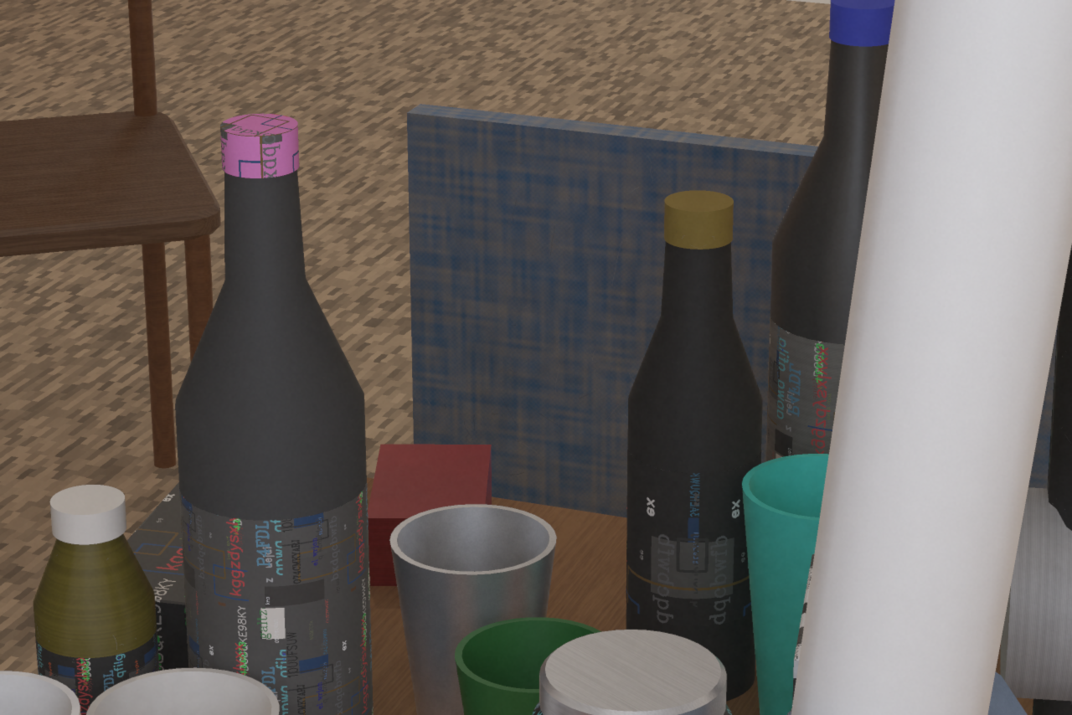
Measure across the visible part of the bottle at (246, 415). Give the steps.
Physical size ≈ 7.5 cm
Opposite edges: (176, 418), (364, 412)
Size in pixels = √((364 - 176)² + (418 - 412)²) = 188 px
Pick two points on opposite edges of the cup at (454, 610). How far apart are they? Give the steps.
Physical size ≈ 6.4 cm
Opposite edges: (402, 618), (547, 596)
Size in pixels = √((547 - 402)² + (618 - 596)²) = 147 px
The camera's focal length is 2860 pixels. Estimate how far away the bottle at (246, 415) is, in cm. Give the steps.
Depth = focal length · physical size / size in pixels = 2860 · 7.5 / 188 = 114.1 cm
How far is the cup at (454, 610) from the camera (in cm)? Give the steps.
Depth = focal length · physical size / size in pixels = 2860 · 6.4 / 147 = 124.5 cm
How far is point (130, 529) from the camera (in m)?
3.422
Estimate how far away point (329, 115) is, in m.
5.045
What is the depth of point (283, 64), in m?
5.354
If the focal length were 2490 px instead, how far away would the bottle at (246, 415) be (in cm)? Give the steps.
Depth = focal length · physical size / size in pixels = 2490 · 7.5 / 188 = 99.3 cm
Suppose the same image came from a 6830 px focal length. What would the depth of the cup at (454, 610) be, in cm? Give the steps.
Depth = focal length · physical size / size in pixels = 6830 · 6.4 / 147 = 297.4 cm
